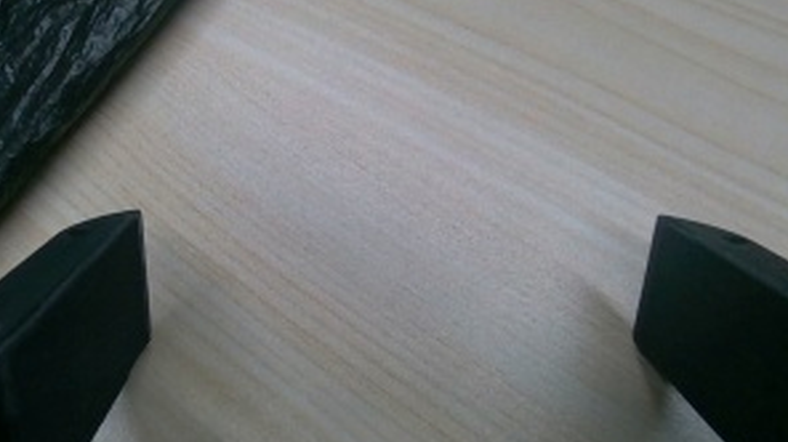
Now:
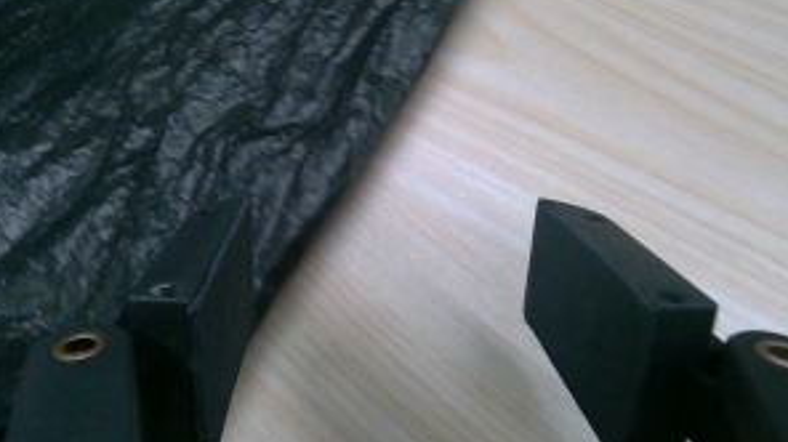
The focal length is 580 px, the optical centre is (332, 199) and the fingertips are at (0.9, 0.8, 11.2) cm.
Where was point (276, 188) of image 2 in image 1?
[60, 31]
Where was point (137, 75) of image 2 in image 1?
out of view
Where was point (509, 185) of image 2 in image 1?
[320, 37]
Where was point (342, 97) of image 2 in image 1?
out of view
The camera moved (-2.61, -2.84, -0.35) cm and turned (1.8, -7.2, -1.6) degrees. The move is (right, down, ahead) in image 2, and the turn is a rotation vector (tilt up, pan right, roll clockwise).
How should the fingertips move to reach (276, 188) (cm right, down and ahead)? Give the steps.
Same point in image 1: (60, 31)
Lens distortion: small
With the camera's turn undone = (60, 31) rotated by (-1.8, 7.2, 1.6) degrees = (150, 52)
Parallax in y = 52 − 188 = -136 px
Pixels from centre = 52 − 199 = -147 px
Depth = (focal length × move down − pixels from centre × move ahead) / parallax = (580 × (-2.84) − (-147) × (-0.35)) / (-136) = (-1647.2 − 51.45) / (-136) = -1698.65 / (-136) = 12.5 cm
Right of the camera = (x − centre x) × depth / focal length = (276 − 332) × 12.5 / 580 = -1.2 cm
Down from the camera = (y − centre y) × depth / focal length = (188 − 199) × 12.5 / 580 = -0.2 cm
From the fingertips = (right, down, depth) − fingertips = (-1.2, -0.2, 12.5) − (0.9, 0.8, 11.2) = (-2.1, -1.0, 1.3) cm
Would the fingertips close on that exact spot? no
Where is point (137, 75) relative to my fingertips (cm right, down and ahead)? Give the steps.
Same point in image 1: out of view, so can't triangulate
Estimated depth ≈ 15.1 cm
Right of the camera = (x − centre x) × depth / focal length = (137 − 332) × 15.1 / 580 = -5.1 cm
Down from the camera = (y − centre y) × depth / focal length = (75 − 199) × 15.1 / 580 = -3.2 cm
From the fingertips = (right, down, depth) − fingertips = (-5.1, -3.2, 15.1) − (0.9, 0.8, 11.2) = (-6.0, -4.0, 3.9) cm
Would the fingertips close on that exact spot? no
